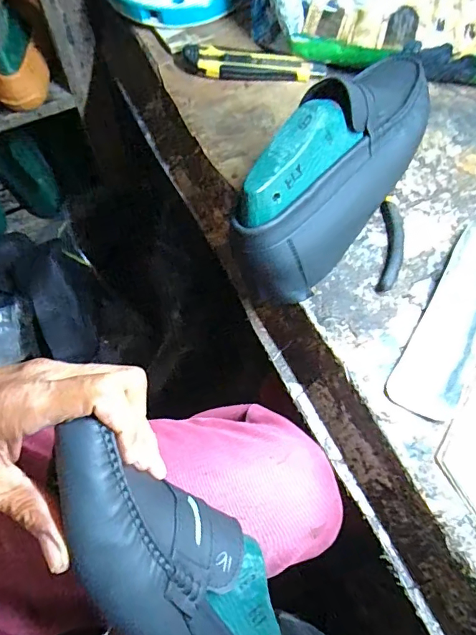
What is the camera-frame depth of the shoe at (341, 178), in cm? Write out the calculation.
Edge pixels: (418, 61), (248, 287)
True size across the line of sight ≈ 25.0 cm
Size in pixels = √((418 − 248)² + (287 − 61)²) = 283 px
Focal length ≈ 470 px
Depth = focal length × true size ÷ size in pixels = 470 × 25.0 ÷ 283 = 41.5 cm
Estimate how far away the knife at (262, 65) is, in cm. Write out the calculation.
Edge pixels: (180, 57), (324, 77)
True size across the line of sight ≈ 16.2 cm
Size in pixels = √((324 − 180)² + (77 − 57)²) = 145 px
Depth = focal length × true size ÷ size in pixels = 470 × 16.2 ÷ 145 = 52.5 cm
